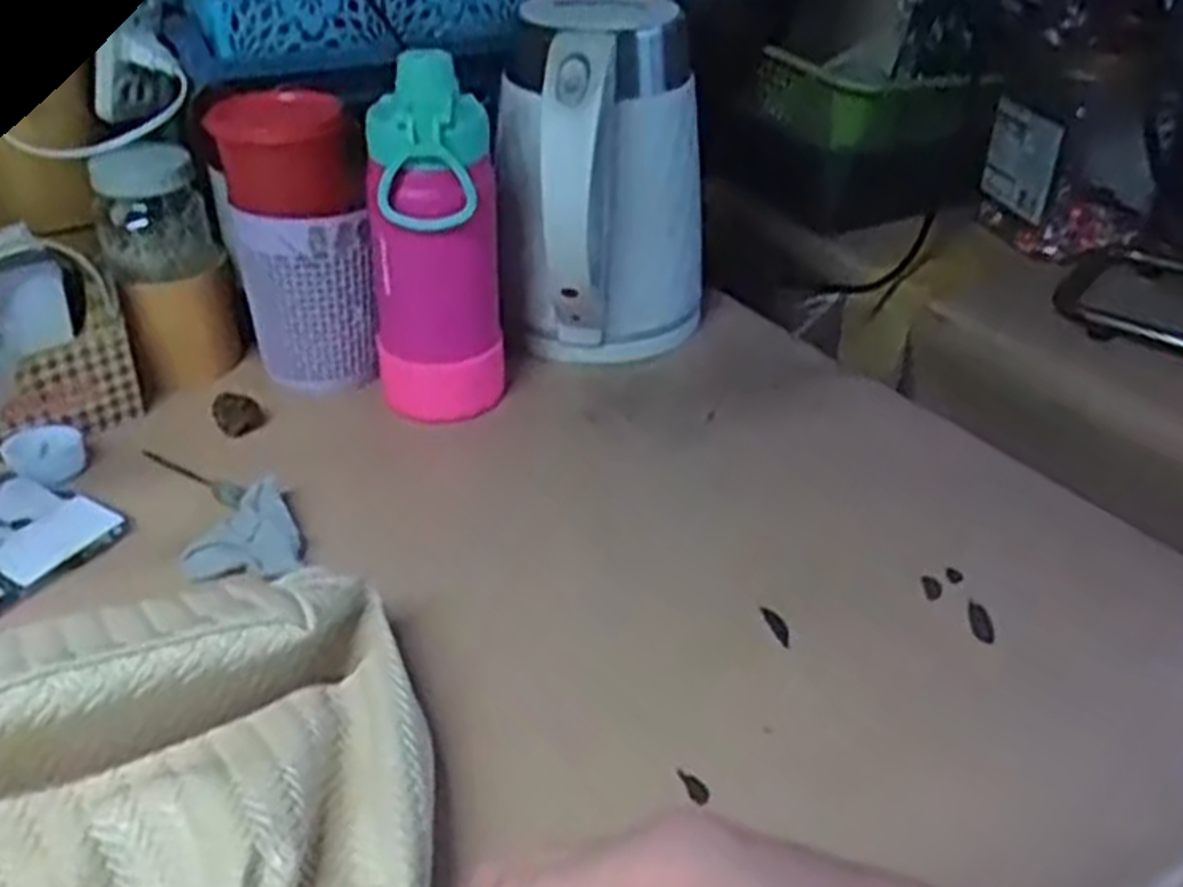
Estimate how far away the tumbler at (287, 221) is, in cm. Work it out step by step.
Opposite edges: (274, 88), (328, 391)
Real size ≈ 18.9 cm
Size in pixels = √((328 − 274)² + (391 − 88)²) = 308 px
Focal length ≈ 1120 px
Depth = focal length × real size / size in pixels = 1120 × 18.9 / 308 = 68.7 cm
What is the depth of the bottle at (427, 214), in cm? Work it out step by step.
Opposite edges: (420, 49), (443, 422)
Real size ≈ 21.7 cm
Size in pixels = √((443 − 420)² + (422 − 49)²) = 374 px
Depth = focal length × real size / size in pixels = 1120 × 21.7 / 374 = 65.0 cm
